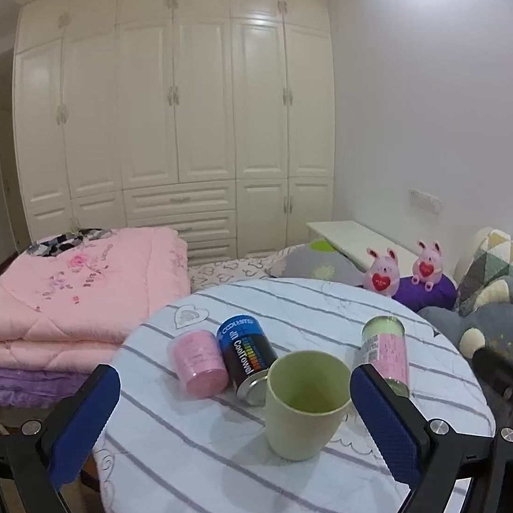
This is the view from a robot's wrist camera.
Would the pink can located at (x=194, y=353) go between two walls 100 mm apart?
yes
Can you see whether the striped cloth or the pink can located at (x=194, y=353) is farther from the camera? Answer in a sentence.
Depth comparison of the striped cloth and the pink can located at (x=194, y=353): the farther is the pink can.
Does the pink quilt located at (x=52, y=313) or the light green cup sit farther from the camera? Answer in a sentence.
Depth comparison of the pink quilt and the light green cup: the farther is the pink quilt.
